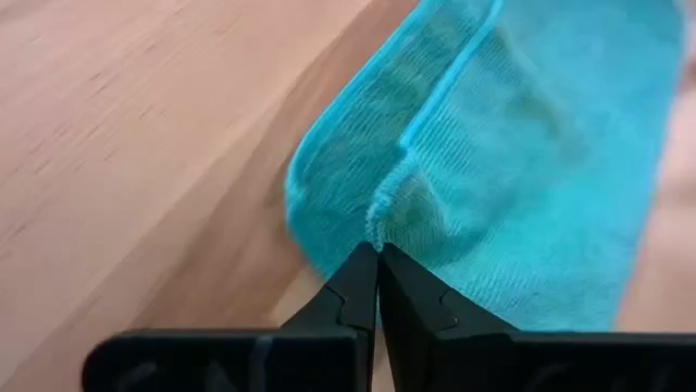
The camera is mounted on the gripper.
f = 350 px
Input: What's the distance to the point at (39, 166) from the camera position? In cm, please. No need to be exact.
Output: Around 10 centimeters.
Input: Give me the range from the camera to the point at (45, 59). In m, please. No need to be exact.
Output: The depth is 0.10 meters.
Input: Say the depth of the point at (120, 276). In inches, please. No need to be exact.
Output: Somewhere near 4 inches.
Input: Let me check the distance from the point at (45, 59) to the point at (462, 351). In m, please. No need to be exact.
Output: approx 0.13 meters
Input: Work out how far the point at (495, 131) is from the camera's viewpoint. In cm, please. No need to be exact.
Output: The depth is 16 centimeters.
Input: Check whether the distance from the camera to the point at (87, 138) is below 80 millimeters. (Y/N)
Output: N
